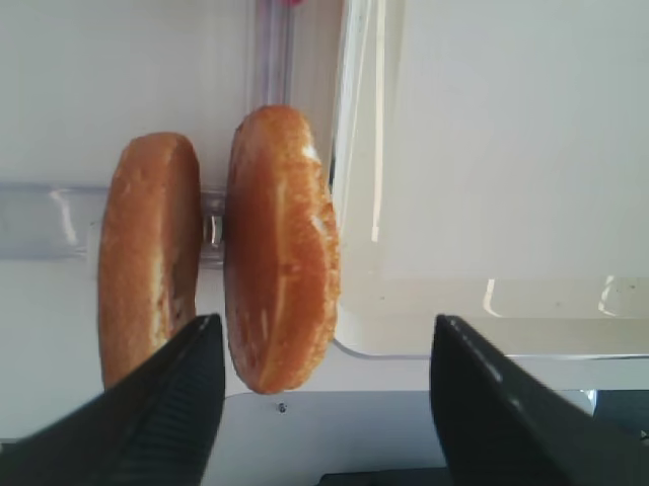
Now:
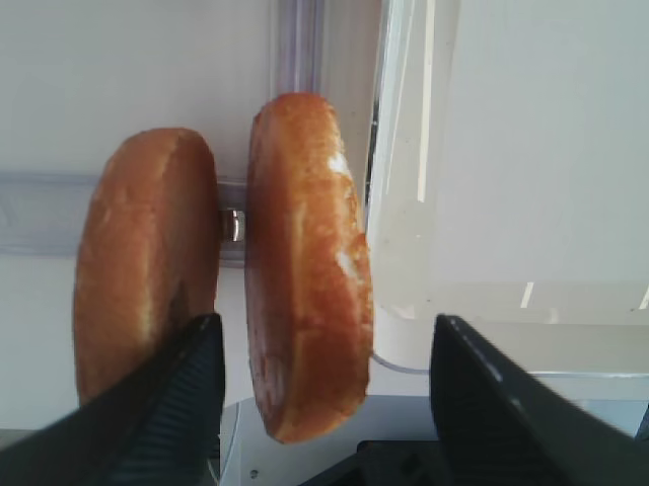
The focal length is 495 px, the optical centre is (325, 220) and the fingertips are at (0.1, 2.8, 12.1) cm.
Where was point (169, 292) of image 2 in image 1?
[172, 256]
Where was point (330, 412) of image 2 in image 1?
[306, 348]
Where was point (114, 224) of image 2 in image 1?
[133, 194]
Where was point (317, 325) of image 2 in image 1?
[296, 271]
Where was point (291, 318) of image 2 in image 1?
[275, 268]
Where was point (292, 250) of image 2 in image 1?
[276, 214]
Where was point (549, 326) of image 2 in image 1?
[497, 319]
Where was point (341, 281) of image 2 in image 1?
[314, 236]
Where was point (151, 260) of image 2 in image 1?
[162, 223]
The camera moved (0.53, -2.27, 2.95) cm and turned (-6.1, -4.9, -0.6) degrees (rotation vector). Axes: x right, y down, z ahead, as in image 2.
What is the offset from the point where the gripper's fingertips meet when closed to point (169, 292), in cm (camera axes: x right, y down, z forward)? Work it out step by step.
Same point in image 1: (172, 256)
Lens distortion: small
Corrected for the turn = (172, 256) rotated by (6.1, 4.9, 0.6) degrees = (217, 202)
Disparity in y = 202 - 292 = -90 px
Pixels from centre = 202 - 220 = -18 px
Depth = (focal length · move down - pixels from centre · move ahead) / disparity = (495 · (-2.27) - (-18) · 2.95) / (-90) = (-1123.65 - (-53.1)) / (-90) = -1070.55 / (-90) = 11.9 cm
Right of the camera = (x - centre x) · depth / focal length = (169 - 325) · 11.9 / 495 = -3.8 cm
Down from the camera = (y - centre y) · depth / focal length = (292 - 220) · 11.9 / 495 = 1.7 cm
From the fingertips = (right, down, depth) - fingertips = (-3.8, 1.7, 11.9) - (0.1, 2.8, 12.1) = (-3.9, -1.1, -0.2) cm
Between the fingers? maybe
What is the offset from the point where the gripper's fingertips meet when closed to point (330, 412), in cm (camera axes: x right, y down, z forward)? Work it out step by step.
Same point in image 1: (306, 348)
Lens distortion: small
Corrected for the turn = (306, 348) rotated by (6.1, 4.9, 0.6) degrees = (347, 293)
Disparity in y = 293 - 412 = -119 px
Pixels from centre = 293 - 220 = 73 px
Depth = (focal length · move down - pixels from centre · move ahead) / disparity = (495 · (-2.27) - 73 · 2.95) / (-119) = (-1123.65 - 215.35) / (-119) = -1339 / (-119) = 11.3 cm
Right of the camera = (x - centre x) · depth / focal length = (330 - 325) · 11.3 / 495 = 0.1 cm
Down from the camera = (y - centre y) · depth / focal length = (412 - 220) · 11.3 / 495 = 4.4 cm
From the fingertips = (right, down, depth) - fingertips = (0.1, 4.4, 11.3) - (0.1, 2.8, 12.1) = (0.0, 1.6, -0.8) cm
Between the fingers? maybe
